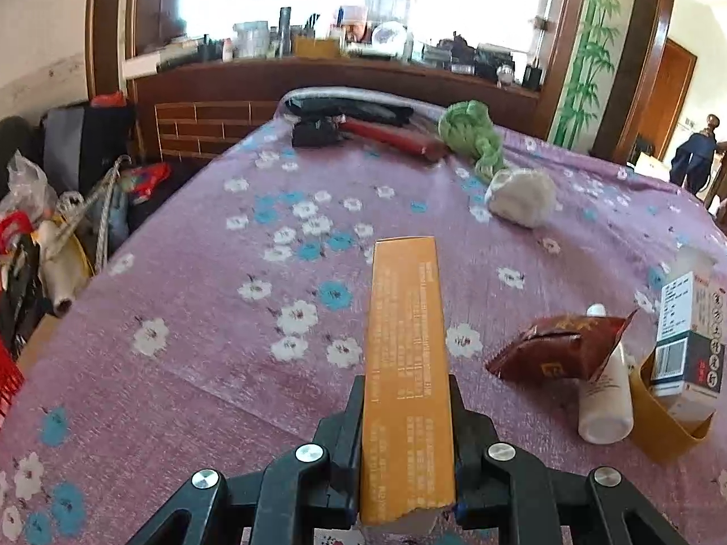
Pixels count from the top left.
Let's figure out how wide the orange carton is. 2.3 cm.
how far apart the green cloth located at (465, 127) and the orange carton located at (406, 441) 43.7 cm.
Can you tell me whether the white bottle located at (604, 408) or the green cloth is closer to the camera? The white bottle.
